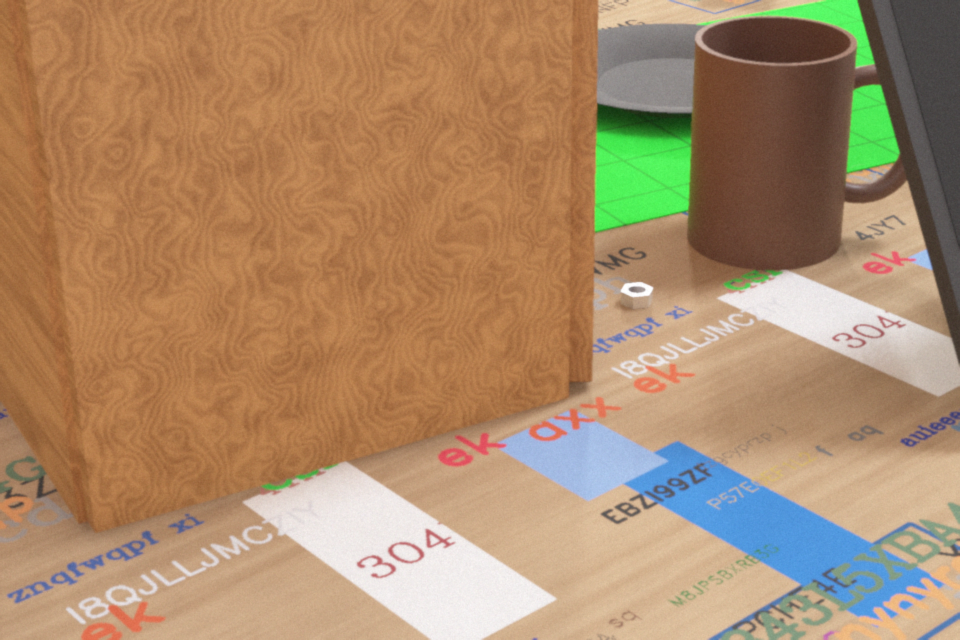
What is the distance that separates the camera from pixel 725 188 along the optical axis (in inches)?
33.13

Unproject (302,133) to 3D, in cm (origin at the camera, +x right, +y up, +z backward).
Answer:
(-6.3, 6.6, -63.3)

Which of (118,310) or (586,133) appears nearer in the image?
(118,310)

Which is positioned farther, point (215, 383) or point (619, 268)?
point (619, 268)

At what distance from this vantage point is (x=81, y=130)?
1.945ft

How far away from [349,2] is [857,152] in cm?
43.9

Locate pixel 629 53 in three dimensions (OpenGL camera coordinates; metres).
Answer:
(0.093, 0.166, -1.115)

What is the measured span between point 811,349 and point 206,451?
0.272m

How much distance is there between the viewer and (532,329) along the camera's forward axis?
718 mm

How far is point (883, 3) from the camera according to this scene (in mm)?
694

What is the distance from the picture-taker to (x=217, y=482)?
674 mm

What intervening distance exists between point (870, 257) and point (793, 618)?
0.299 m

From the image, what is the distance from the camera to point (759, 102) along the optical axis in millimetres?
815

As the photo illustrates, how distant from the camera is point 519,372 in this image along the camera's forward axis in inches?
28.50

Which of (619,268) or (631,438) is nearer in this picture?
(631,438)

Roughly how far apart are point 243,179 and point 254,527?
0.129 metres

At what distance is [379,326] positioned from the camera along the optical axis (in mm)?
682
